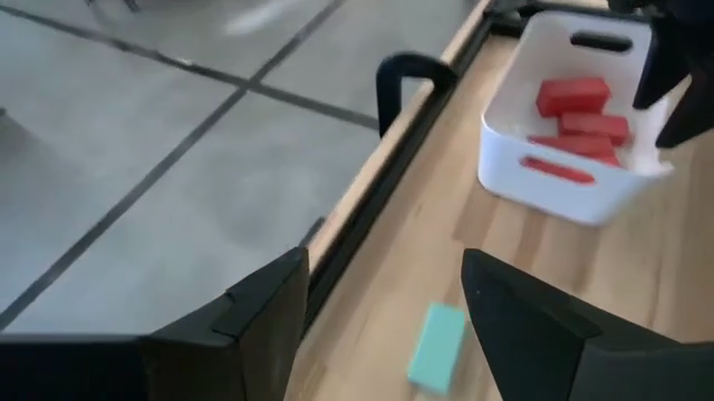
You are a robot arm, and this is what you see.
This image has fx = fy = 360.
[request] Which half of the photo would you search to find the part of the white plastic bin at (549, 59), right or left?
A) right
B) left
[reply] A
[request] To check whether a tray fits between them, you run a ruler from the red block at (573, 95) toward the teal block at (435, 360). Which way in the picture does it point, right or left?
A) left
B) right
[reply] A
[request] Asked to hand over the left-hand one of the two as seen in the picture, which would you give, the teal block at (435, 360) or the red block at (573, 95)?
A) the red block
B) the teal block
[reply] B
[request] Would the white plastic bin at (549, 59) sit on the right once the photo is rotated through 180 degrees?
A) yes
B) no
[reply] B
